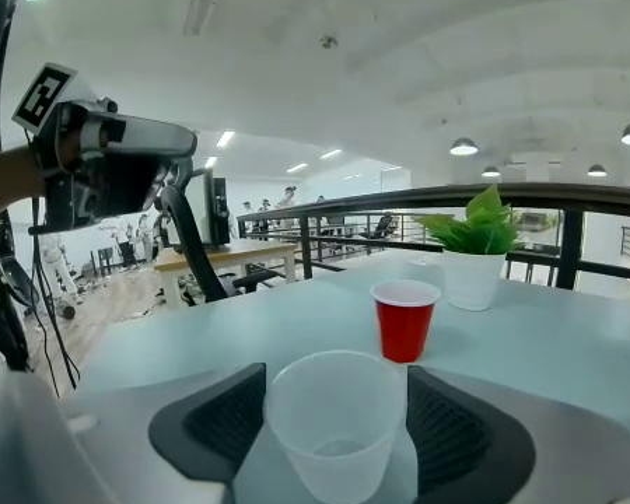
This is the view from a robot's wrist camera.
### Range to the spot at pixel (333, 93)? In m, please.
3.32

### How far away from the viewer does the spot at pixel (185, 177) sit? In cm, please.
49

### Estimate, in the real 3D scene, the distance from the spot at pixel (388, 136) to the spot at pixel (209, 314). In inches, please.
203

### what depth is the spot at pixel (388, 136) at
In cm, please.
433

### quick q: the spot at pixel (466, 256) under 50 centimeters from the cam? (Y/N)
Y

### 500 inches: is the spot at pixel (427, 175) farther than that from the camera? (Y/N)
N

